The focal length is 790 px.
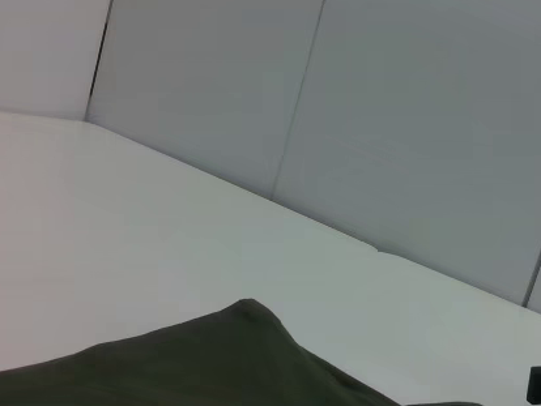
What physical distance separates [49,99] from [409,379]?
2.817 ft

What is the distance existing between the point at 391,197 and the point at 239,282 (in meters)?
0.358

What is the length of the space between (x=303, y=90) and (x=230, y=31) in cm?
15.6

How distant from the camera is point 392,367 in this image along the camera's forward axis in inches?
23.38

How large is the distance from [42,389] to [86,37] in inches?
36.53

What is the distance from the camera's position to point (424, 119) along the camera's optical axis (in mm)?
972

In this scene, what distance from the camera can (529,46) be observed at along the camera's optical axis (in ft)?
2.932

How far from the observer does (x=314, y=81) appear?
1068 millimetres

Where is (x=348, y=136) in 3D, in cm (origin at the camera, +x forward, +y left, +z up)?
(103.8, -10.2, 8.8)

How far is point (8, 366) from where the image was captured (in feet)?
1.453

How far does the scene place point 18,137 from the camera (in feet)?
3.441

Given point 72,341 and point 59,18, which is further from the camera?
point 59,18

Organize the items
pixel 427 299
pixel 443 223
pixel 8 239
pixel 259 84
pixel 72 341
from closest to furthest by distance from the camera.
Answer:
1. pixel 72 341
2. pixel 8 239
3. pixel 427 299
4. pixel 443 223
5. pixel 259 84

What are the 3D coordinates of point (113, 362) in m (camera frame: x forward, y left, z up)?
(0.481, 0.093, -0.095)

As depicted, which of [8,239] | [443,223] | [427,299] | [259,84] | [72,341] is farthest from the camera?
[259,84]

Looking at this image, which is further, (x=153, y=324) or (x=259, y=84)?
(x=259, y=84)

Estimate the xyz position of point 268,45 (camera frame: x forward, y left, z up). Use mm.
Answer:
(1111, 3, 221)

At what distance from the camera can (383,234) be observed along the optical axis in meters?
1.006

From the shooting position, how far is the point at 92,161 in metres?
1.038

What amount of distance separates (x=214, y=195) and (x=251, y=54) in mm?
225

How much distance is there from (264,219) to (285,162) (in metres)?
0.144

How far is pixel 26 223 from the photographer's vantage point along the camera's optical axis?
70.3 cm

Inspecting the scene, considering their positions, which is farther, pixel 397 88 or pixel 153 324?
pixel 397 88
